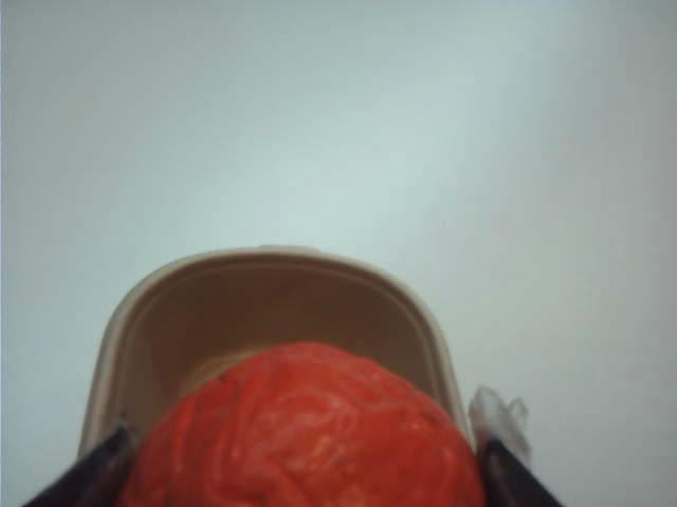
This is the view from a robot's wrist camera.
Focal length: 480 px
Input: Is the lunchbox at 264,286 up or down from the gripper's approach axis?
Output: Down
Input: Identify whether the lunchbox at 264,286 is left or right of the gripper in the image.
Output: Left
